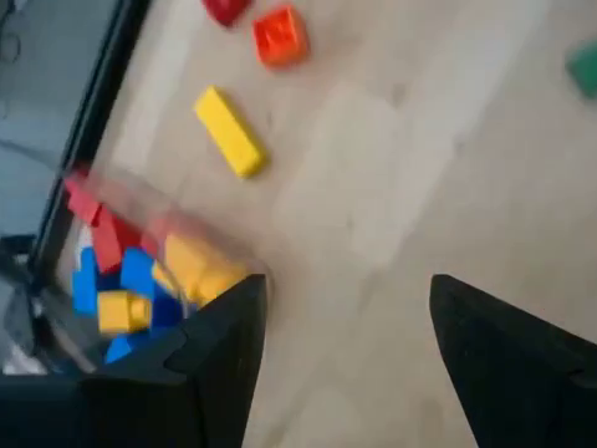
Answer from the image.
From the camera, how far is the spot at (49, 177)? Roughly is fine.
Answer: 17 inches
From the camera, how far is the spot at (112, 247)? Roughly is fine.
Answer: 13 inches
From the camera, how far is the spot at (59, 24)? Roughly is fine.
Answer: 73 inches
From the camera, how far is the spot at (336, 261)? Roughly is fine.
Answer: 11 inches
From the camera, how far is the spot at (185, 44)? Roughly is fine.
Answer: 14 inches
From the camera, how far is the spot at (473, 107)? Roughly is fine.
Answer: 9 inches
